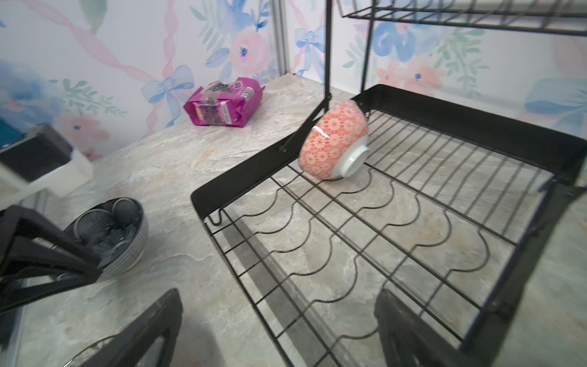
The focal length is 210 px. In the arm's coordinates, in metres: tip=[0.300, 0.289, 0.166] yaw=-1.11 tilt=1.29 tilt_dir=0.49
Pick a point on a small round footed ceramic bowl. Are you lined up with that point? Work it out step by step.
Small round footed ceramic bowl: at (335, 150)
Spot straight below the gripper: (299, 363)
Offset right in the picture ≈ 0.063 m
Offset up in the picture ≈ 0.188 m
Picture right, in the arm's axes = (cos(yaw), sin(yaw)) = (cos(-1.11), sin(-1.11)) = (0.445, -0.896)
Picture up, in the arm's axes = (-sin(yaw), cos(yaw)) = (0.896, 0.445)
Move = offset right * picture right + offset up * picture up = 0.063 * (0.445, -0.896) + 0.188 * (0.896, 0.445) = (0.196, 0.027) m
Goal = tip + move = (0.300, 0.289) + (0.196, 0.027) = (0.496, 0.316) m
Distance to move = sqrt(0.196^2 + 0.027^2) = 0.198 m
Lined up (within 0.02 m)? 0.198 >= 0.02, so no
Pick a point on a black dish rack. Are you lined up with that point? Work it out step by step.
Black dish rack: at (508, 164)
Spot straight below the gripper: (299, 363)
Offset right in the picture ≈ 0.333 m
Offset up in the picture ≈ 0.214 m
Picture right, in the arm's axes = (cos(yaw), sin(yaw)) = (cos(-1.11), sin(-1.11)) = (0.445, -0.896)
Picture up, in the arm's axes = (-sin(yaw), cos(yaw)) = (0.896, 0.445)
Move = offset right * picture right + offset up * picture up = 0.333 * (0.445, -0.896) + 0.214 * (0.896, 0.445) = (0.340, -0.203) m
Goal = tip + move = (0.300, 0.289) + (0.340, -0.203) = (0.640, 0.086) m
Distance to move = sqrt(0.340^2 + (-0.203)^2) = 0.396 m
Lined up (within 0.02 m)? 0.396 >= 0.02, so no
